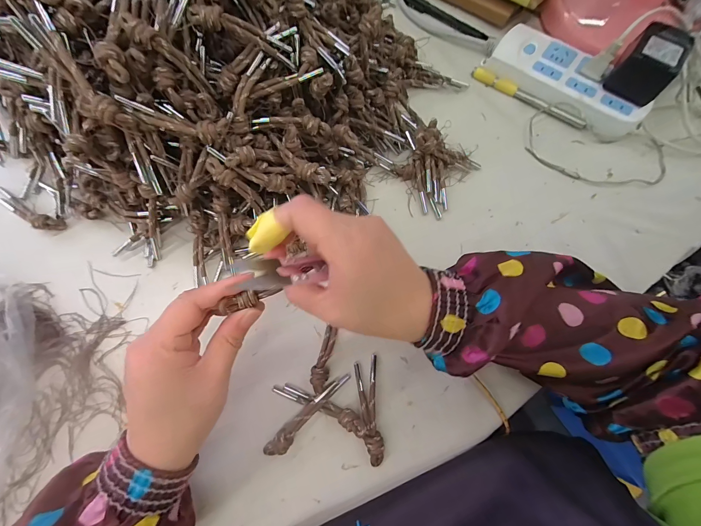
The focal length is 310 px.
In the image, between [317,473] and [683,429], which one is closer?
[683,429]

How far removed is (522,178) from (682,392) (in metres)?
0.236

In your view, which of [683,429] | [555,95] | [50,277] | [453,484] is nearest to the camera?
[683,429]

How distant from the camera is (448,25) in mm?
438

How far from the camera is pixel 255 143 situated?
287mm

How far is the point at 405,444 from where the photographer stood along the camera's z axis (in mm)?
268

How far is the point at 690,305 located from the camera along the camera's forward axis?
0.764ft

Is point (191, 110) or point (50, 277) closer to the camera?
point (191, 110)

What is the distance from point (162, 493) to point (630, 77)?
1.832ft

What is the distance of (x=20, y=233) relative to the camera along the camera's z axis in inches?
13.06

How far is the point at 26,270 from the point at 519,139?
0.546 meters

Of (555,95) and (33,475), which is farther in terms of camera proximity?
(555,95)

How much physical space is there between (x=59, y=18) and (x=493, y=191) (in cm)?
39.1

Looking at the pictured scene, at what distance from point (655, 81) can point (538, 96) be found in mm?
106

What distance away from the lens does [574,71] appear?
375mm

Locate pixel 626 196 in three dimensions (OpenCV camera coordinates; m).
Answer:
(0.303, -0.073, 0.345)

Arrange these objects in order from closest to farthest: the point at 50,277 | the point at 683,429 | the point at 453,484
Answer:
the point at 683,429 → the point at 453,484 → the point at 50,277

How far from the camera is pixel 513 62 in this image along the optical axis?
1.244 ft

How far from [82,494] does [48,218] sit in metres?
0.271

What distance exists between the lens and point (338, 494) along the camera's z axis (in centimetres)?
25.7

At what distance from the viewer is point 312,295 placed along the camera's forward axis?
0.193m

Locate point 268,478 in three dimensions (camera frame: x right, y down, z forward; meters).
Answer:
(-0.068, 0.180, 0.262)

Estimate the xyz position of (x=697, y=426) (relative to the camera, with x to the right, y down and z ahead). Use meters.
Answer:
(0.217, 0.102, 0.197)
